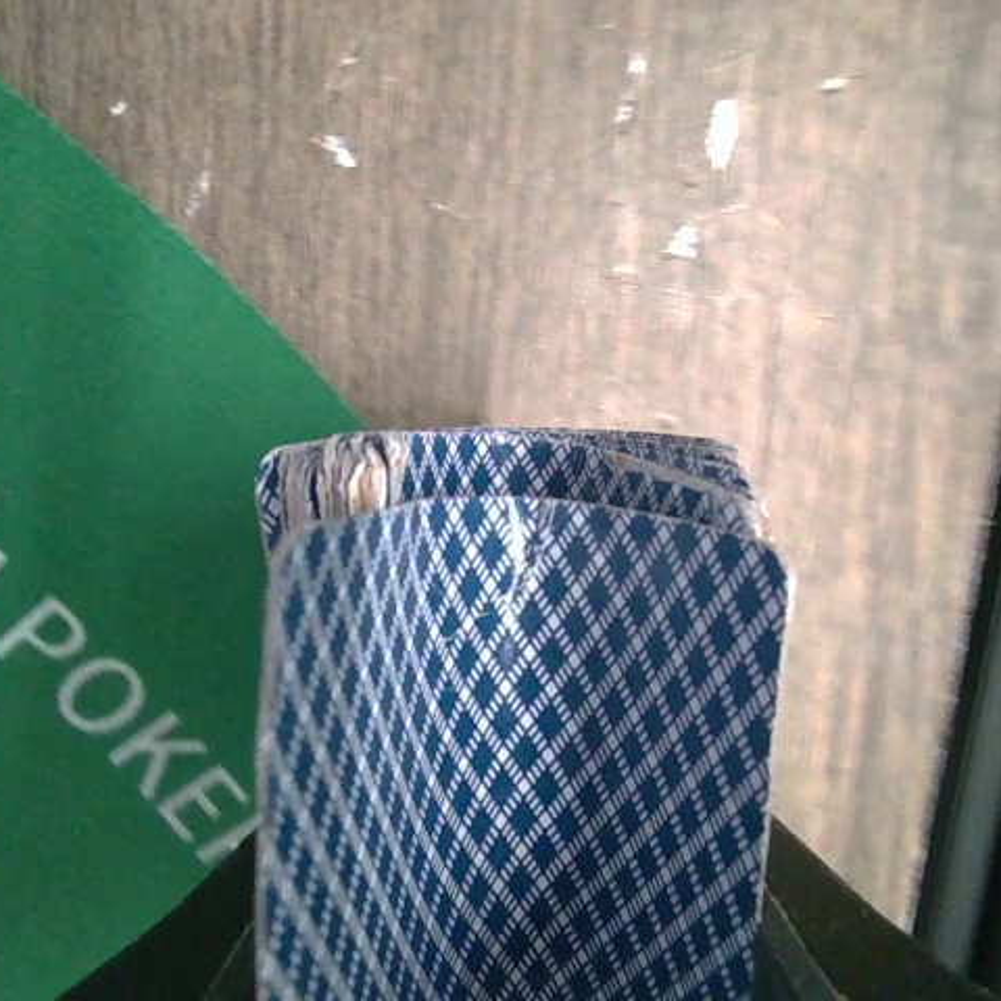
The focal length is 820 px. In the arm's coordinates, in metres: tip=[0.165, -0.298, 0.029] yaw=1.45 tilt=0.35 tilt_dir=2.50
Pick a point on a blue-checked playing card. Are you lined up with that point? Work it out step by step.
Blue-checked playing card: at (526, 637)
Spot straight below the gripper: (518, 805)
Gap right in the image ≈ -0.004 m
Gap up in the image ≈ 0.029 m
Image right, in the arm's axes = (cos(yaw), sin(yaw)) = (cos(1.45), sin(1.45)) = (0.121, 0.993)
Image up, in the arm's axes = (-sin(yaw), cos(yaw)) = (-0.993, 0.121)
Move = gap right · image right + gap up · image up = -0.004 · (0.121, 0.993) + 0.029 · (-0.993, 0.121) = (-0.029, 0.000) m
New position = tip + move = (0.165, -0.298) + (-0.029, 0.000) = (0.136, -0.298) m
Length of the move = √((-0.029)² + 0.000²) = 0.029 m
Lined up (within 0.02 m)? 0.029 ≥ 0.02, so no
